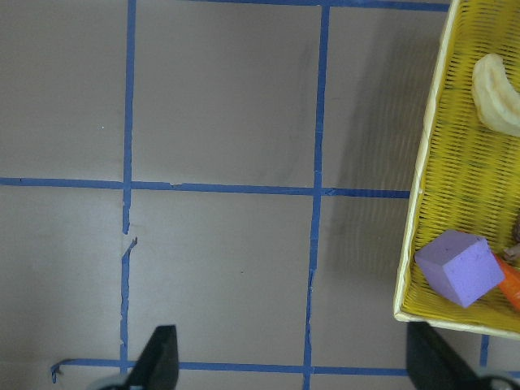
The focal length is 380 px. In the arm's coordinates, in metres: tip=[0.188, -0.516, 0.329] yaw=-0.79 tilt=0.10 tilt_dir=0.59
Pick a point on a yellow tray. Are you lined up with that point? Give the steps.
Yellow tray: at (466, 180)
Where the gripper would land: (268, 240)
Offset right in the picture ≈ 0.254 m
Offset up in the picture ≈ 0.071 m
Picture right, in the arm's axes = (cos(yaw), sin(yaw)) = (cos(-0.79), sin(-0.79)) = (0.704, -0.710)
Picture up, in the arm's axes = (-sin(yaw), cos(yaw)) = (0.710, 0.704)
Move = offset right × picture right + offset up × picture up = 0.254 × (0.704, -0.710) + 0.071 × (0.710, 0.704) = (0.229, -0.130) m
New position = tip + move = (0.188, -0.516) + (0.229, -0.130) = (0.417, -0.646) m
Length of the move = √(0.229² + (-0.130)²) = 0.263 m
Lined up (within 0.02 m)? 0.263 ≥ 0.02, so no
